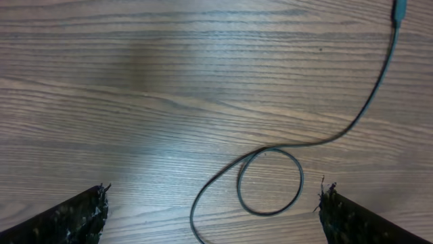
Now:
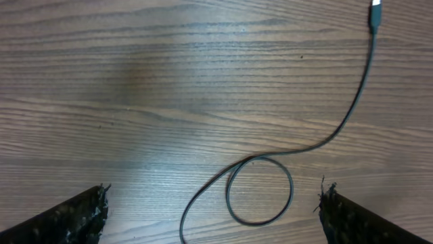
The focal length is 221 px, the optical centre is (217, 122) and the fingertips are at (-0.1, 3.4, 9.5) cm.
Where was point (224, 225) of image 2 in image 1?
[233, 213]
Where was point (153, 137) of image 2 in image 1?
[168, 125]
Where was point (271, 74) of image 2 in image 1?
[289, 65]
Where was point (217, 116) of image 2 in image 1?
[232, 106]
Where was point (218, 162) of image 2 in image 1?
[231, 151]
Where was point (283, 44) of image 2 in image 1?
[303, 35]
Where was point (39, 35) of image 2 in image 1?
[61, 18]
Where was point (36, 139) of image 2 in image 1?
[56, 122]
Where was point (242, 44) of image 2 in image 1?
[262, 34]
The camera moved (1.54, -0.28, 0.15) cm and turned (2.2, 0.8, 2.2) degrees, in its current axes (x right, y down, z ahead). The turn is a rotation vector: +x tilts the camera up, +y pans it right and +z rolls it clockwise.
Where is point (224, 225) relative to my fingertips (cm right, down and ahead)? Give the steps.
Match in image 1: (233, 213)
Lens distortion: small
With the camera's turn undone = (233, 213) rotated by (-2.2, -0.8, -2.2) degrees = (234, 222)
Shift in x = 234 - 224 = 10 px
Pixels from centre = 234 - 217 = 17 px
Depth = (focal length * move right - pixels from centre * move ahead) / shift = (221 * 1.54 - 17 * 0.15) / 10 = (340.34 - 2.55) / 10 = 337.79 / 10 = 33.8 cm
Right of the camera = (x - centre x) * depth / focal length = (224 - 217) * 33.8 / 221 = 1.1 cm
Down from the camera = (y - centre y) * depth / focal length = (225 - 122) * 33.8 / 221 = 15.8 cm
From the fingertips = (right, down, depth) - fingertips = (1.1, 15.8, 33.8) - (-0.1, 3.4, 9.5) = (1.2, 12.4, 24.3) cm
If I closed now, would that point be between the fingertips? no
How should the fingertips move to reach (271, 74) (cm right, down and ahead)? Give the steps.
Match in image 1: (289, 65)
Lens distortion: small
With the camera's turn undone = (289, 65) rotated by (-2.2, -0.8, -2.2) degrees = (283, 72)
Shift in x = 283 - 271 = 12 px
Pixels from centre = 283 - 217 = 66 px
Depth = (focal length * move right - pixels from centre * move ahead) / shift = (221 * 1.54 - 66 * 0.15) / 12 = (340.34 - 9.9) / 12 = 330.44 / 12 = 27.5 cm
Right of the camera = (x - centre x) * depth / focal length = (271 - 217) * 27.5 / 221 = 6.7 cm
Down from the camera = (y - centre y) * depth / focal length = (74 - 122) * 27.5 / 221 = -6.0 cm
From the fingertips = (right, down, depth) - fingertips = (6.7, -6.0, 27.5) - (-0.1, 3.4, 9.5) = (6.8, -9.4, 18.0) cm
If I closed now, would that point be between the fingertips? no
